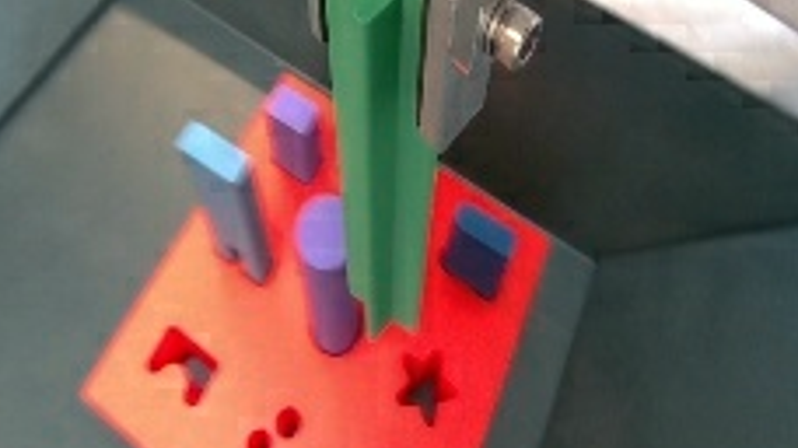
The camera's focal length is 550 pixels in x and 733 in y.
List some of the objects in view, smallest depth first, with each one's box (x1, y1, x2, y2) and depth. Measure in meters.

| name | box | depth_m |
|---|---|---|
| light blue block | [175, 122, 273, 284] | 0.294 |
| purple cylinder block | [294, 196, 360, 354] | 0.310 |
| dark blue block | [441, 206, 514, 301] | 0.345 |
| purple rectangular block | [266, 84, 322, 182] | 0.380 |

